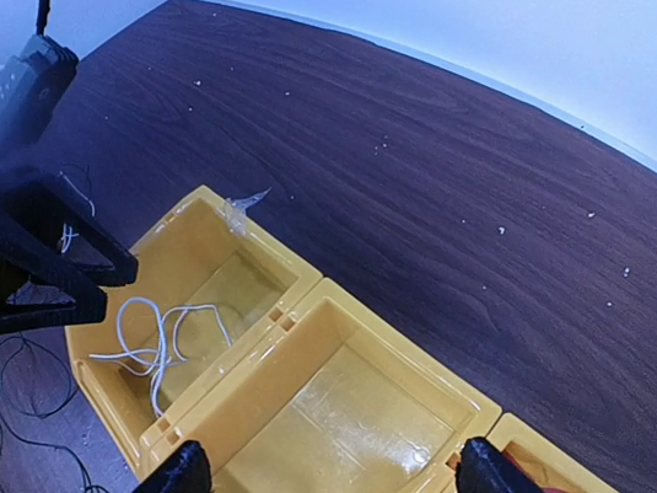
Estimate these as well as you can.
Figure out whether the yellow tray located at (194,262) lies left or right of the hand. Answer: Left.
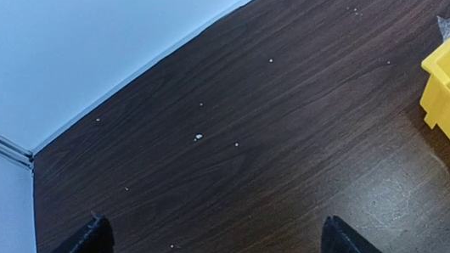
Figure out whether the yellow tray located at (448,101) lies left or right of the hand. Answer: Right.
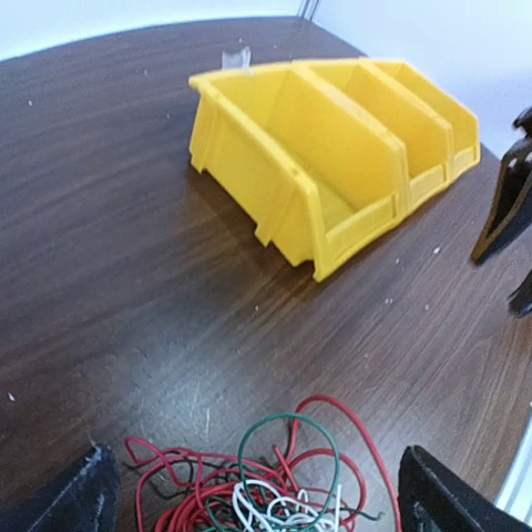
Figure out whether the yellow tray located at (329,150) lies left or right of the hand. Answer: Right.
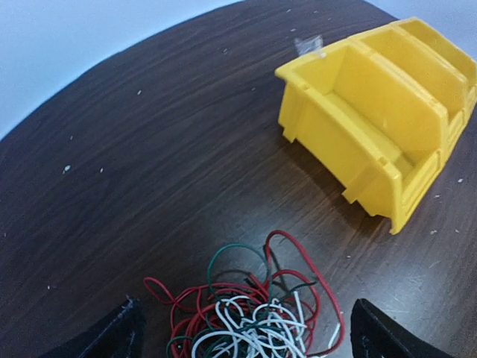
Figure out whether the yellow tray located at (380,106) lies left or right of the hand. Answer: Right.
